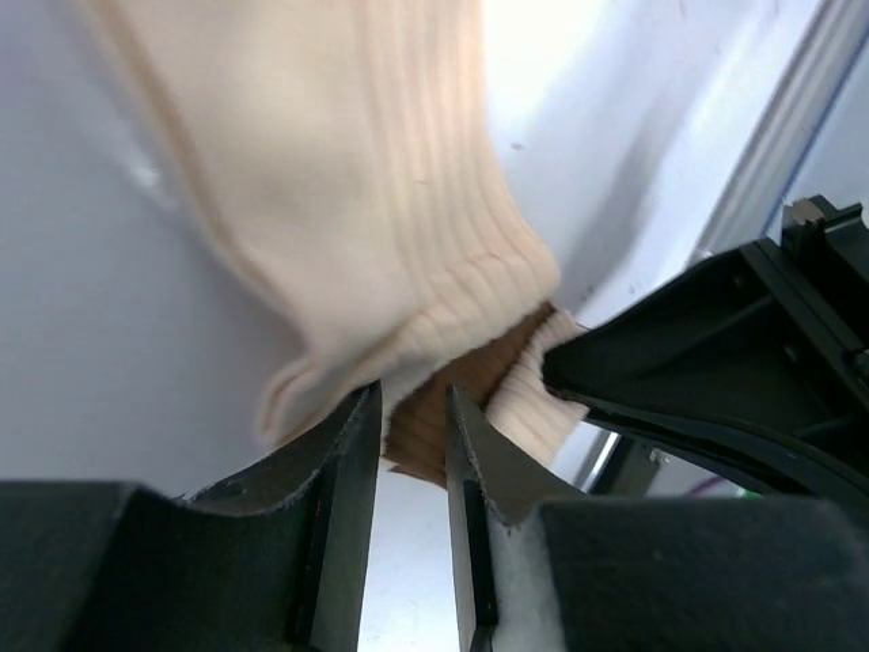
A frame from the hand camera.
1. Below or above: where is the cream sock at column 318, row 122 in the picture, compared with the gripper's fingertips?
The cream sock at column 318, row 122 appears above the gripper's fingertips in the picture.
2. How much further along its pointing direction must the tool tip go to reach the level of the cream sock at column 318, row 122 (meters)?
Roughly 0.021 meters.
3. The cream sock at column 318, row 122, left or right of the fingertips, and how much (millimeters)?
That's 18 millimeters left.
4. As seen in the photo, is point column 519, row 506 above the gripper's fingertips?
No.
